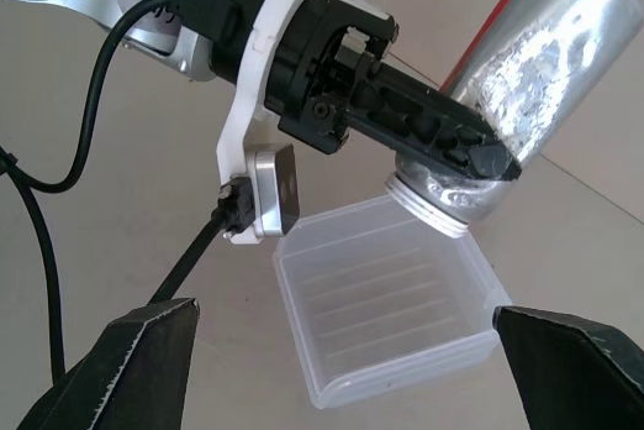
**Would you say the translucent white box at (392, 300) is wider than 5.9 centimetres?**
yes

